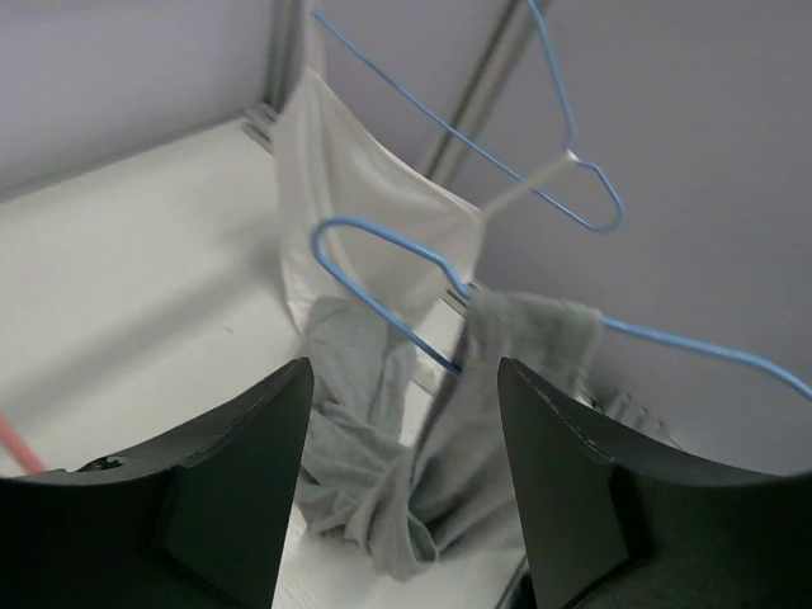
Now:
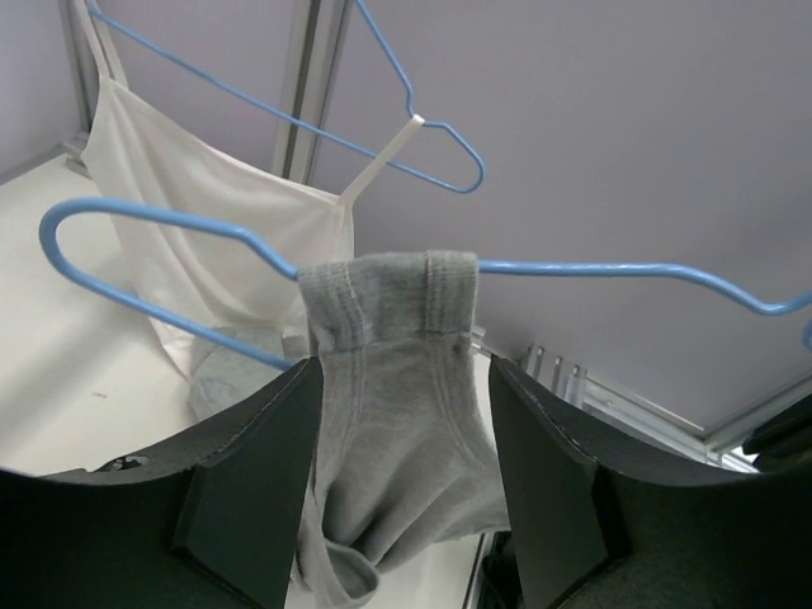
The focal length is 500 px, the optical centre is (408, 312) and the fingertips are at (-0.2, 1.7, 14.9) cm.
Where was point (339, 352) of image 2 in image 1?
[480, 359]
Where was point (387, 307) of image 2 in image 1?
[526, 337]
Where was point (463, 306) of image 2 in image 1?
[582, 349]
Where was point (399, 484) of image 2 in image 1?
[484, 475]
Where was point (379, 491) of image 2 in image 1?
[468, 476]
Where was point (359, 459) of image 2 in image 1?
[464, 441]
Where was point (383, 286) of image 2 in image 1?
[528, 321]
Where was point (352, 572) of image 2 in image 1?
[415, 544]
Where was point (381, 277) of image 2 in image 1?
[528, 315]
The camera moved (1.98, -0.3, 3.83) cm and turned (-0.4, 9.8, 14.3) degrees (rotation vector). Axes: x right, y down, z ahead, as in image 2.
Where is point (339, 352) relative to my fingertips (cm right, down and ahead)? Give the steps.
In image 1: (480, 359)
Lens distortion: small
Corrected for the turn = (480, 359) rotated by (0.4, -9.8, -14.3) degrees = (404, 347)
Disparity in x = 404 - 339 = 65 px
Pixels from centre = 404 - 408 = -4 px
Depth = (focal length · move right - pixels from centre · move ahead) / disparity = (500 · 1.98 - (-4) · 3.83) / 65 = (990 - (-15.32)) / 65 = 1005.32 / 65 = 15.5 cm
Right of the camera = (x - centre x) · depth / focal length = (339 - 408) · 15.5 / 500 = -2.1 cm
Down from the camera = (y - centre y) · depth / focal length = (352 - 312) · 15.5 / 500 = 1.2 cm
From the fingertips = (right, down, depth) - fingertips = (-2.1, 1.2, 15.5) - (-0.2, 1.7, 14.9) = (-1.9, -0.5, 0.6) cm
Would closing now pinch that exact spot? maybe
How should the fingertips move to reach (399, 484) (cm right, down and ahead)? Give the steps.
In image 1: (484, 475)
Lens distortion: small
Corrected for the turn = (484, 475) rotated by (0.4, -9.8, -14.3) degrees = (435, 456)
Disparity in x = 435 - 399 = 36 px
Pixels from centre = 435 - 408 = 27 px
Depth = (focal length · move right - pixels from centre · move ahead) / disparity = (500 · 1.98 - 27 · 3.83) / 36 = (990 - 103.41) / 36 = 886.59 / 36 = 24.6 cm
Right of the camera = (x - centre x) · depth / focal length = (399 - 408) · 24.6 / 500 = -0.4 cm
Down from the camera = (y - centre y) · depth / focal length = (484 - 312) · 24.6 / 500 = 8.5 cm
From the fingertips = (right, down, depth) - fingertips = (-0.4, 8.5, 24.6) - (-0.2, 1.7, 14.9) = (-0.2, 6.8, 9.7) cm
Would closing now pinch that exact spot? no
